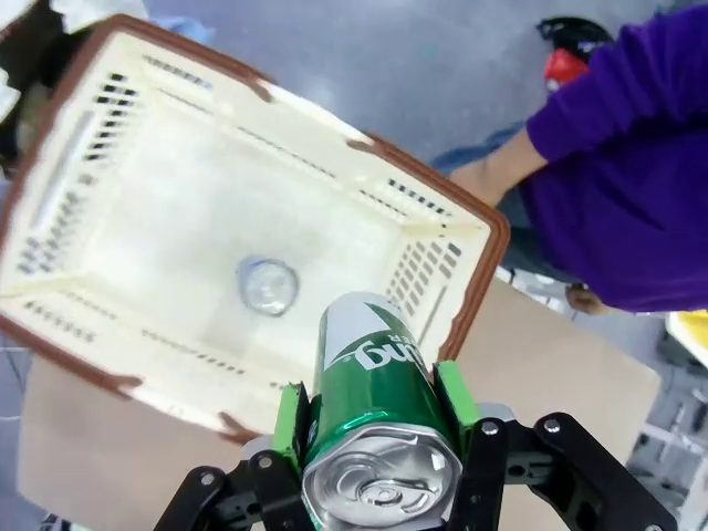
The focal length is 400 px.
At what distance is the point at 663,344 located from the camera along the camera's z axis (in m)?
2.071

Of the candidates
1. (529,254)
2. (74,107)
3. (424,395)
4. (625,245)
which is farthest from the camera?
(529,254)

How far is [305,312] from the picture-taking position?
488 millimetres

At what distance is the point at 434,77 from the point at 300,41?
512 millimetres

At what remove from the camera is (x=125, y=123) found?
350 mm

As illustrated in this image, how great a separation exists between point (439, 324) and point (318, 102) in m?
1.102

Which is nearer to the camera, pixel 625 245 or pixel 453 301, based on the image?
pixel 453 301

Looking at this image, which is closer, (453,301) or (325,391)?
(325,391)

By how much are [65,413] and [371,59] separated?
1360mm

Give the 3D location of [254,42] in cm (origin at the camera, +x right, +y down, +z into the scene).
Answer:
(-33.1, -76.7, 116.1)

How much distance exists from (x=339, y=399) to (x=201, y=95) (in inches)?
13.03

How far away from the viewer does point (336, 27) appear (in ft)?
4.059

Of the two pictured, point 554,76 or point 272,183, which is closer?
point 272,183

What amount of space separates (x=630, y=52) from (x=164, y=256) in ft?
1.901

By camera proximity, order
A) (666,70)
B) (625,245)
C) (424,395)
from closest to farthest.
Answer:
1. (424,395)
2. (666,70)
3. (625,245)

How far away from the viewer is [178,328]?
0.442 m

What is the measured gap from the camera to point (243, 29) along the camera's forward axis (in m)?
1.142

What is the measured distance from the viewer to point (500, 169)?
53.5 centimetres

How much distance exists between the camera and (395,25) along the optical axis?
1303 mm

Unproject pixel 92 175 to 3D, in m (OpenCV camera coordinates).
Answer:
(-0.259, -0.096, 0.330)

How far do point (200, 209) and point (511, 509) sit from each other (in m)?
0.750

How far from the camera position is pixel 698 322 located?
69.7 centimetres

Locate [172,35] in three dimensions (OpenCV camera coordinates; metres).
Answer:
(-0.137, -0.178, 0.243)
